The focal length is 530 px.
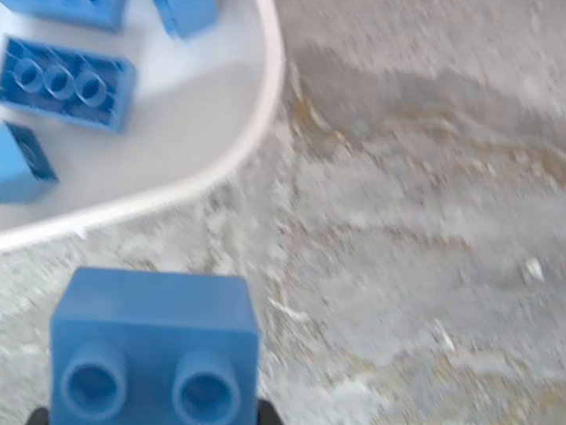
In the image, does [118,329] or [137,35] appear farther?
[137,35]

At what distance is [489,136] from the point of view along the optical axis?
26.0 centimetres

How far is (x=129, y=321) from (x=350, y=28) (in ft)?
0.689

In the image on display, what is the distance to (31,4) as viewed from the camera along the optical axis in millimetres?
227

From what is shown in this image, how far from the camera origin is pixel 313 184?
25.6 centimetres

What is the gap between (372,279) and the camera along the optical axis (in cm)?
25.8

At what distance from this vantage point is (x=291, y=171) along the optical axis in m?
0.255

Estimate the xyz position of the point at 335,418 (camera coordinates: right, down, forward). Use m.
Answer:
(0.018, 0.082, 0.257)

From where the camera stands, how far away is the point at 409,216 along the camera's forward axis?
0.848 ft

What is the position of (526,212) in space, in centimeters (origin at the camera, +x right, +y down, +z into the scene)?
(9.6, -0.2, 26.1)

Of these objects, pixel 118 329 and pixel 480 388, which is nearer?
pixel 118 329

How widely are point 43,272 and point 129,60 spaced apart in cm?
10.9

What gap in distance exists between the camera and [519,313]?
260 millimetres

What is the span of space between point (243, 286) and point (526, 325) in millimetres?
198

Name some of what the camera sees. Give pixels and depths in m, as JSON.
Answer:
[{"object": "blue brick", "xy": [155, 314], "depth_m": 0.080}]

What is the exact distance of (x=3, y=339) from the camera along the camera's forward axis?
24.9 centimetres

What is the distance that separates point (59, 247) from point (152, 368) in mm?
195

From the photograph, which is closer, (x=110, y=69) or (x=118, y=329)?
(x=118, y=329)
